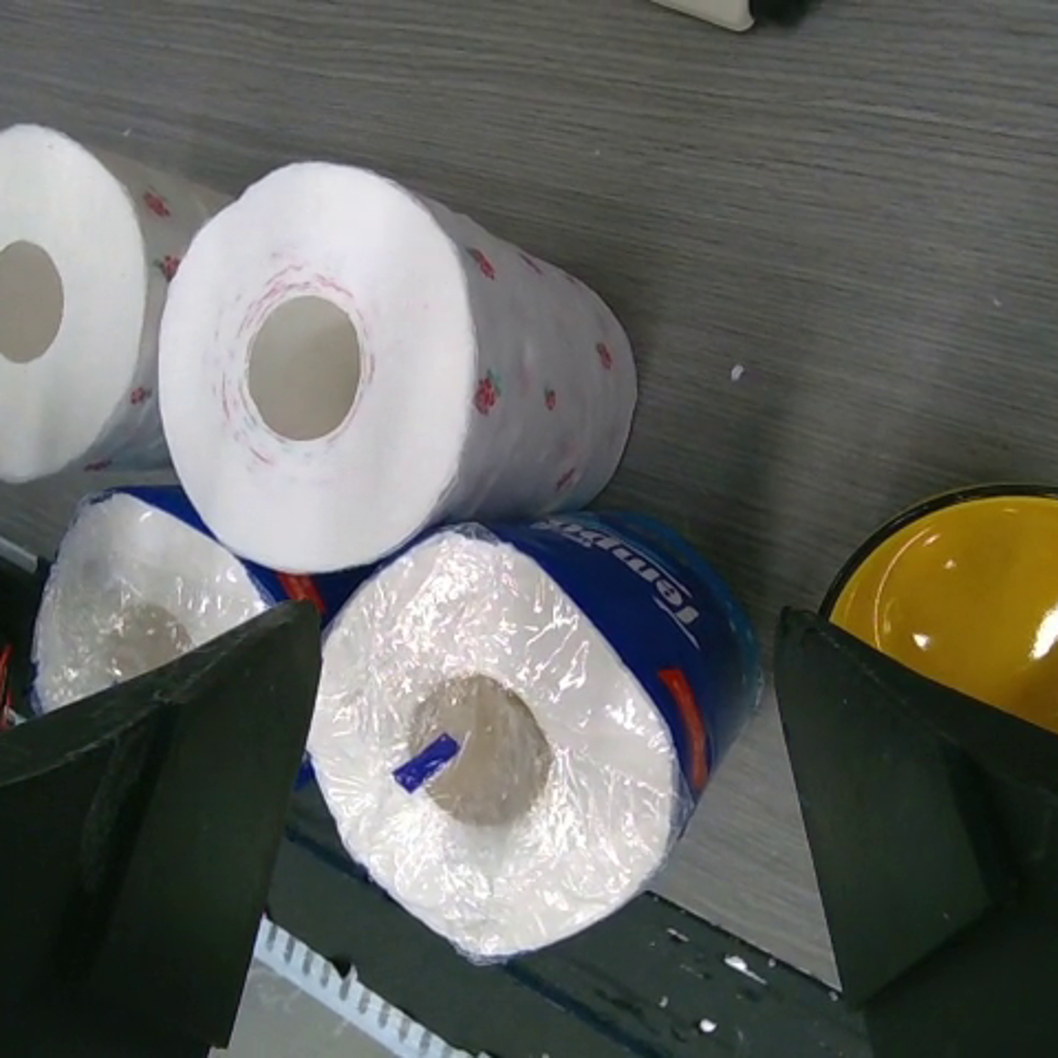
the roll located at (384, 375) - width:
9 cm.
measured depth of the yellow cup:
26 cm.
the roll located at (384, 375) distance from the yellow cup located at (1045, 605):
20 cm.
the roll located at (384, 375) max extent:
14 cm.
